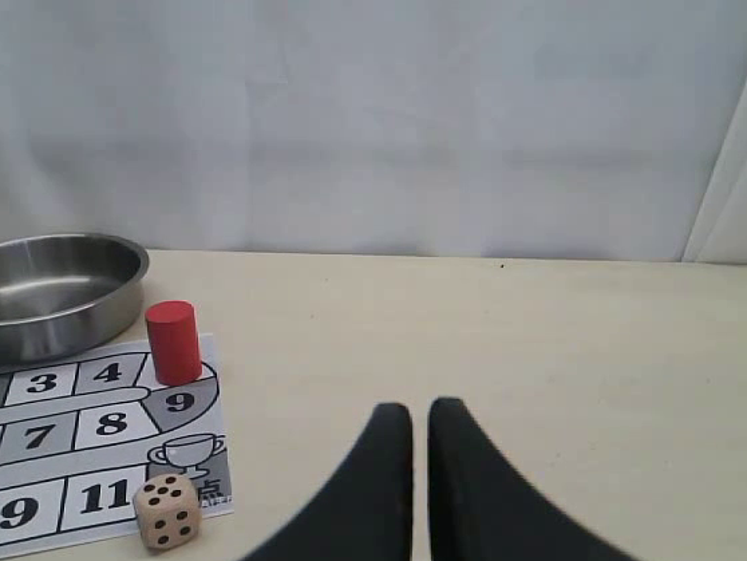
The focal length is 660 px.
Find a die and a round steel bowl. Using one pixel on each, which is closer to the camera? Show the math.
Die: at (168, 512), depth ≈ 35.1 cm
Round steel bowl: at (47, 288), depth ≈ 62.7 cm
Comparison: 35.1 < 62.7
Closer: die
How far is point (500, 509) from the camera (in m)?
0.078
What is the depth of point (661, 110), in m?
0.648
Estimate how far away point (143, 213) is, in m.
0.709
